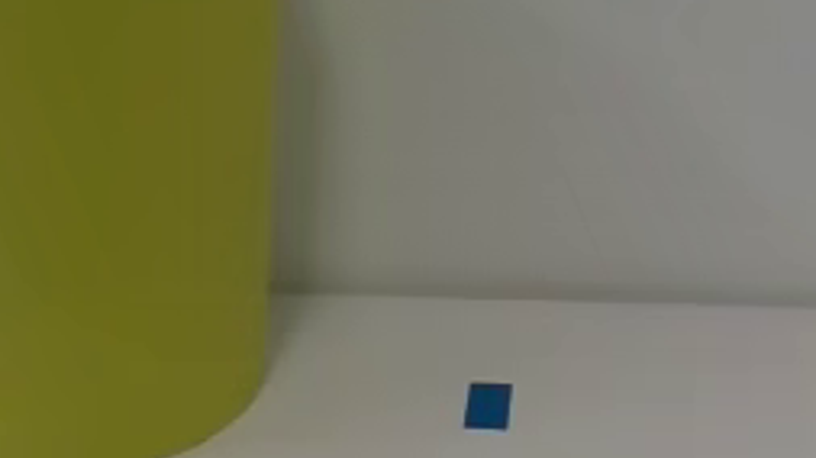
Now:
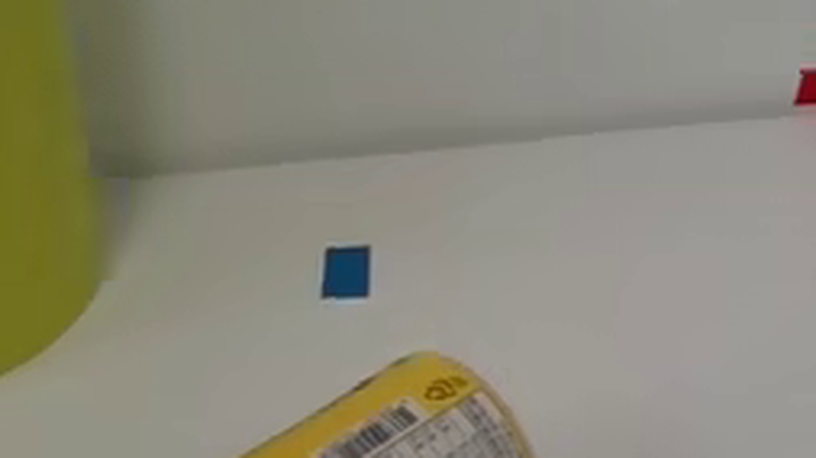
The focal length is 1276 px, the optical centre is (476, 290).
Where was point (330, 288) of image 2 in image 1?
[472, 419]
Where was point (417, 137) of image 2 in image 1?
[563, 289]
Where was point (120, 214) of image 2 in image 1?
[284, 327]
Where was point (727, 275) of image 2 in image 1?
out of view
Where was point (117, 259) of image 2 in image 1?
[278, 368]
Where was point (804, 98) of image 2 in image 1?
out of view
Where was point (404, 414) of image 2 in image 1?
out of view
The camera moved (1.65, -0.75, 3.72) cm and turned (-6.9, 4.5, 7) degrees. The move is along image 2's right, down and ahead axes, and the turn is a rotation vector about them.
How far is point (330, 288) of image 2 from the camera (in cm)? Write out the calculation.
In image 1: (472, 419)
Lens distortion: small
Without the rotation = (472, 419) rotated by (6.9, -4.5, -7) degrees = (378, 271)
Parallax in x = 378 - 330 = 48 px
Pixels from centre = 378 - 476 = -98 px
Depth = (focal length · move right - pixels from centre · move ahead) / parallax = (1276 · 1.65 - (-98) · 3.72) / 48 = (2105.4 - (-364.56)) / 48 = 2469.96 / 48 = 51.5 cm
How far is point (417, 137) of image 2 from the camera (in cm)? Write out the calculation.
In image 1: (563, 289)
Lens distortion: small
Without the rotation = (563, 289) rotated by (6.9, -4.5, -7) degrees = (453, 130)
Parallax in x = 453 - 417 = 36 px
Pixels from centre = 453 - 476 = -23 px
Depth = (focal length · move right - pixels from centre · move ahead) / parallax = (1276 · 1.65 - (-23) · 3.72) / 36 = (2105.4 - (-85.56)) / 36 = 2190.96 / 36 = 60.9 cm
